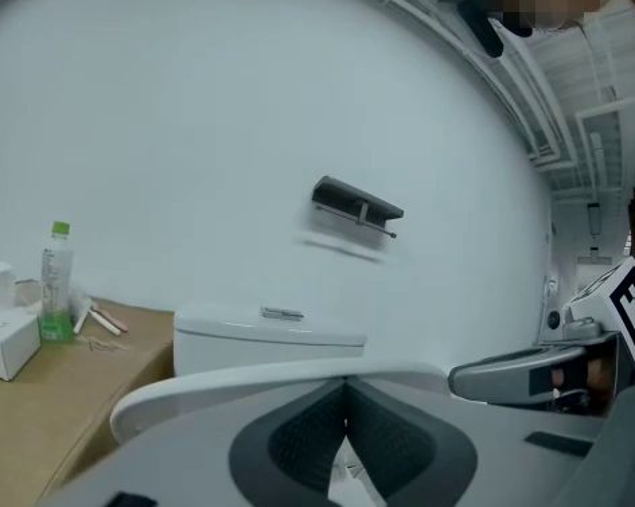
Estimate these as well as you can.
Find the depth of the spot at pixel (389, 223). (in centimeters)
71.7
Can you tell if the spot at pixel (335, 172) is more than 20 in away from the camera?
yes
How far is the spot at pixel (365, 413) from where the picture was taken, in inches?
3.0
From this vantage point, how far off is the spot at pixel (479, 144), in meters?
1.005
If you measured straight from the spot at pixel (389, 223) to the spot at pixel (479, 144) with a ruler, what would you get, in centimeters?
101.5
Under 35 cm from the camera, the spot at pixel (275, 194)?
no
